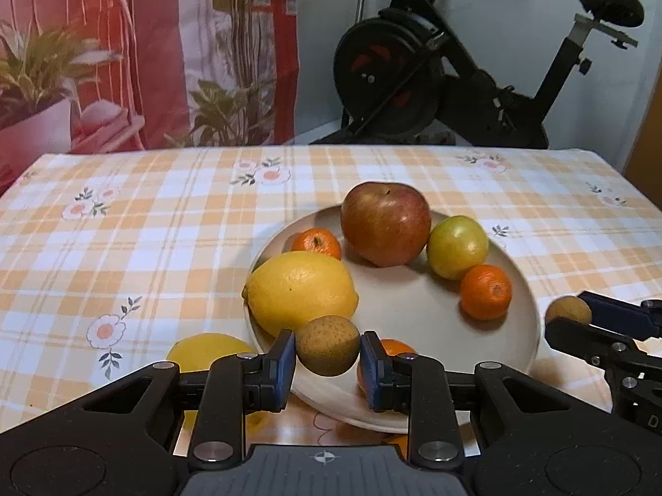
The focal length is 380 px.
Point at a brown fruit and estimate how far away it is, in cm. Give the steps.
Position in the image: (327, 344)
Edge pixels: (325, 316), (330, 377)
Apparent size = √((330 − 325)² + (377 − 316)²) = 61 px
True size ≈ 2.4 cm
Distance = focal length × true size / apparent size = 380 × 2.4 / 61 = 15.0 cm
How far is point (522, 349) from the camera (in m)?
0.216
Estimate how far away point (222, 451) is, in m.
0.061
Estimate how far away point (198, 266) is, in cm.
28.7
